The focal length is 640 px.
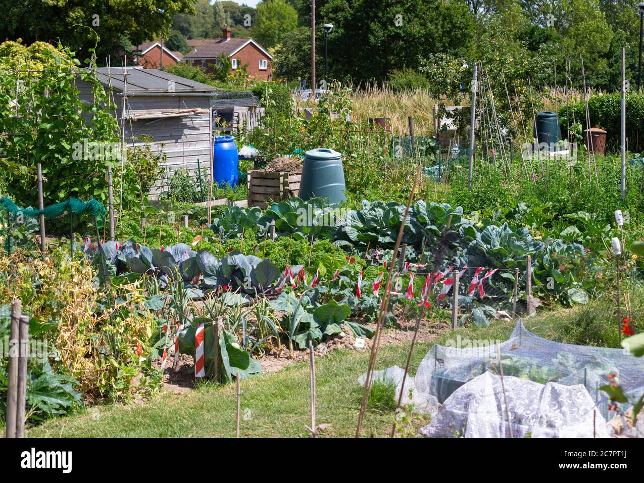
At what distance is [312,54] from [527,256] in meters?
19.8

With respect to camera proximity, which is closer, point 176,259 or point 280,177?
point 176,259

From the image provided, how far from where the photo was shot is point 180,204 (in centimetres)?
1029

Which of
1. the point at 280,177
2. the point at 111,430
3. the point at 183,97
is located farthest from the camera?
the point at 183,97

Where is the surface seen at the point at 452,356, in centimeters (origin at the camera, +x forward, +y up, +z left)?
(397, -72, -81)

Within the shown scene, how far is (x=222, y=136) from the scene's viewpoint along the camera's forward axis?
13498mm

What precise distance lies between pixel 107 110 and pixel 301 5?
35733 mm

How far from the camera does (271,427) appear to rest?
3.79m

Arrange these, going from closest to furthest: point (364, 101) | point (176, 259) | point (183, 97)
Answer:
point (176, 259), point (183, 97), point (364, 101)

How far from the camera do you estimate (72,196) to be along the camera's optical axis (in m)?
8.27

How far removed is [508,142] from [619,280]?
10649 millimetres

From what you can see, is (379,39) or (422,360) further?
(379,39)

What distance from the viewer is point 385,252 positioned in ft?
23.5

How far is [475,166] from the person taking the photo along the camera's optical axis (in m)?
11.7

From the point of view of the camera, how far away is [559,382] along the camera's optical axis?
3699 millimetres

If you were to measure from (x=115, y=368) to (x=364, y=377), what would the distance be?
1.68 metres

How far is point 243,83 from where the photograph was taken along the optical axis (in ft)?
101

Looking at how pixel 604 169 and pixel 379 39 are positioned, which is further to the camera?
pixel 379 39

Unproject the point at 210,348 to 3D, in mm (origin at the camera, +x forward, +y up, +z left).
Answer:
(4682, -786, 818)

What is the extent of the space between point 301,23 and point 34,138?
47545mm

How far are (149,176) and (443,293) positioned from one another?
6752 millimetres

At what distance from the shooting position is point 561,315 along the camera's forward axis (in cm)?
541

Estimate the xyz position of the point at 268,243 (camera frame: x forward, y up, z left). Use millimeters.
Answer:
(7142, -20, 593)
